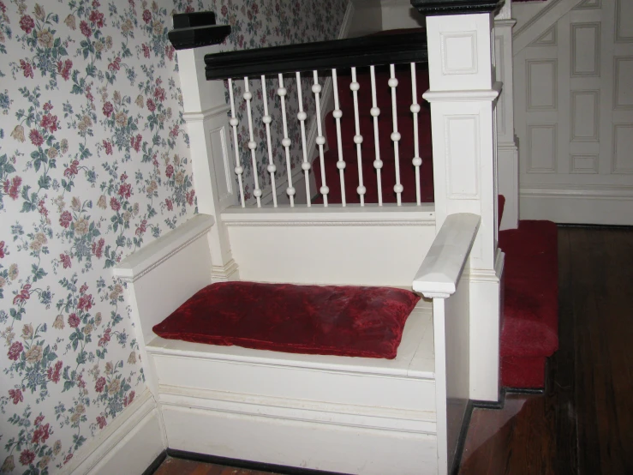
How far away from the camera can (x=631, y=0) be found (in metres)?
3.86

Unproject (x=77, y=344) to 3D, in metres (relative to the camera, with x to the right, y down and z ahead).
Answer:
(-0.72, 0.32, 2.08)

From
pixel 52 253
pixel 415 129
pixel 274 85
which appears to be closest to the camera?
pixel 52 253

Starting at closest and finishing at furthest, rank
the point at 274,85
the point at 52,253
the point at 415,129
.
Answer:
the point at 52,253 → the point at 415,129 → the point at 274,85

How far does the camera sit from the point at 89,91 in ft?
6.89

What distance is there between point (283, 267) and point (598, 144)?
2404 mm

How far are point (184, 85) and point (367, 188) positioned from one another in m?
1.34

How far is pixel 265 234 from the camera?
2.75 metres

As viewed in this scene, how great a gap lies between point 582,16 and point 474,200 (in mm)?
2243

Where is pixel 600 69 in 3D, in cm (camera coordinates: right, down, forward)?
(166, -97, 405)

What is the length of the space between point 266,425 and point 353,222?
79cm

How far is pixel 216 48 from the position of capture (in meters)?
2.67

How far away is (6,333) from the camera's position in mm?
1806

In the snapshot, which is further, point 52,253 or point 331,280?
point 331,280

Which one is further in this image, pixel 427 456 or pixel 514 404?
pixel 514 404

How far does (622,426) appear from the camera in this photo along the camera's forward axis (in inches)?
94.7

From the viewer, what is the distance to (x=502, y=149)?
135 inches

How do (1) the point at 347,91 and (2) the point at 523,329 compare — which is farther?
(1) the point at 347,91

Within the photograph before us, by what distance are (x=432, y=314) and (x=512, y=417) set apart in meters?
0.52

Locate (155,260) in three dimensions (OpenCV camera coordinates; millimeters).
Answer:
(-549, 77, 2371)

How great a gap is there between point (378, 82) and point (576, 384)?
214cm

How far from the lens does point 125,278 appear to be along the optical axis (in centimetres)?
224

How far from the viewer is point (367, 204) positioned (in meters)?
2.65
